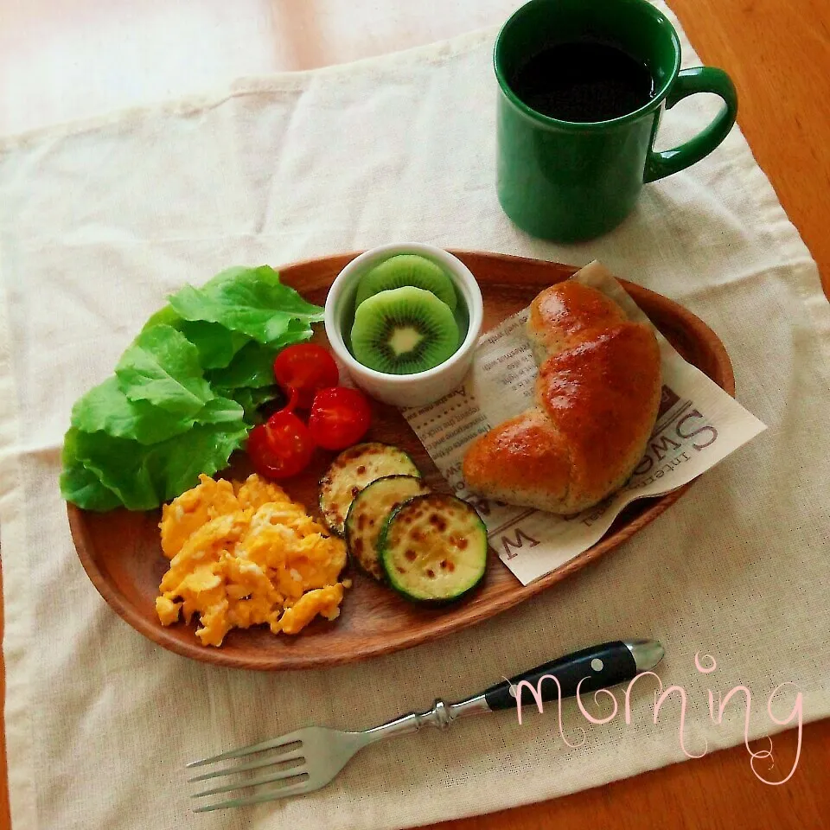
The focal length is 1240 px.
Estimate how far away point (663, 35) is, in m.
0.51
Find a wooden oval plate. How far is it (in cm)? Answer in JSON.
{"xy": [374, 604], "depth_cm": 49.5}
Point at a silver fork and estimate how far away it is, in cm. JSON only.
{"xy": [340, 747], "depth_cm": 48.1}
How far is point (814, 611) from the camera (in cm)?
49.6
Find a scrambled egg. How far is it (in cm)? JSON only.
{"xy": [245, 560], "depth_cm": 49.1}
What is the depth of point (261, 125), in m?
0.63
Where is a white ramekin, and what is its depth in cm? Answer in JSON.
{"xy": [403, 382], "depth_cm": 50.3}
